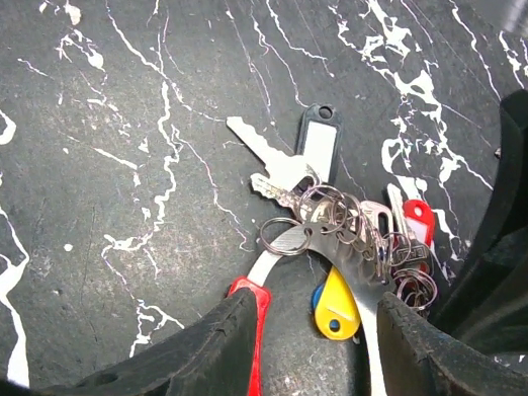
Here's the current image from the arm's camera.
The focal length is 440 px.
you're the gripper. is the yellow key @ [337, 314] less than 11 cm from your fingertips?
yes
